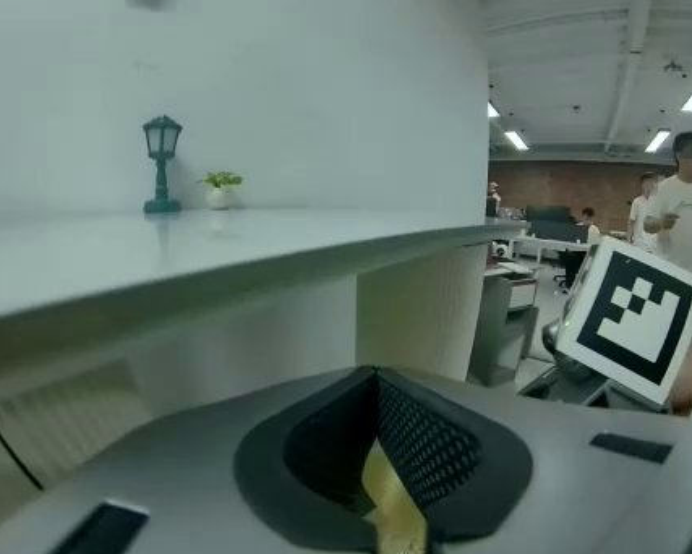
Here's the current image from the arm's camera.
Which is nearer to the camera, would you say: the plant seen at <222, 182> or pixel <530, 59>?
plant seen at <222, 182>

Estimate how far the small lamp figurine seen at <161, 164> lies from the plant seen at <222, 182> in the physical scene. Use mm.
123

Checking: how far is the small lamp figurine seen at <161, 164> from my camera right now, in mm?
381

Along the viewing direction, how far away is pixel <384, 276>, in mm?
435

What's the distance to pixel <512, 109> from the camera position, in mm?
2613

Pixel <448, 253> closer than pixel <483, 318>?
yep

